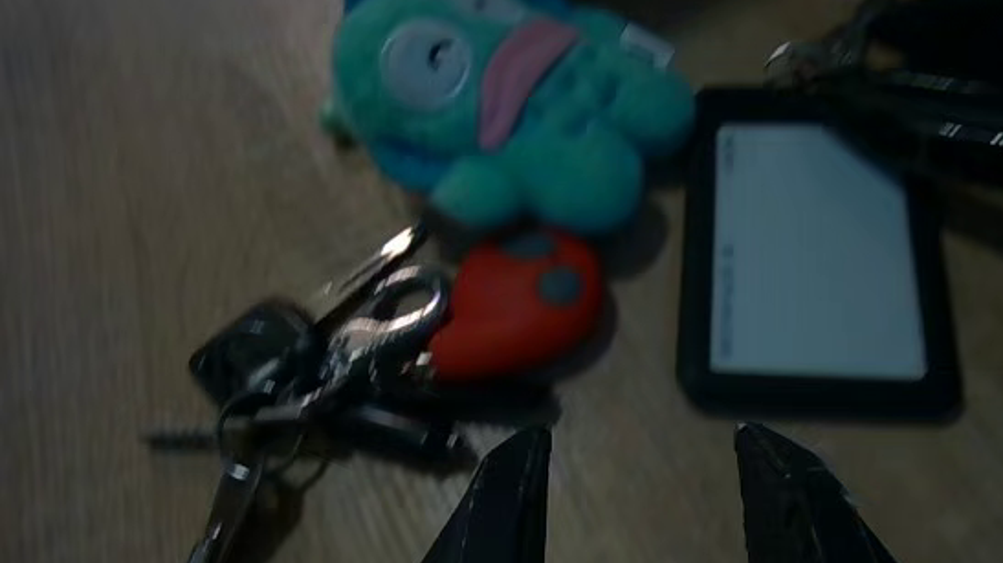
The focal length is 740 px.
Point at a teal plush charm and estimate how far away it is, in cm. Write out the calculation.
Position in the image: (510, 103)
Edge pixels: (333, 66), (682, 144)
Span in pixels = √((682 - 333)² + (144 - 66)²) = 358 px
Actual span ≈ 10.0 cm
Distance = focal length × actual span / span in pixels = 740 × 10.0 / 358 = 20.7 cm
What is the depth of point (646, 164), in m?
0.214
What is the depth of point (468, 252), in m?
0.209
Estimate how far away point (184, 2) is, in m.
0.301
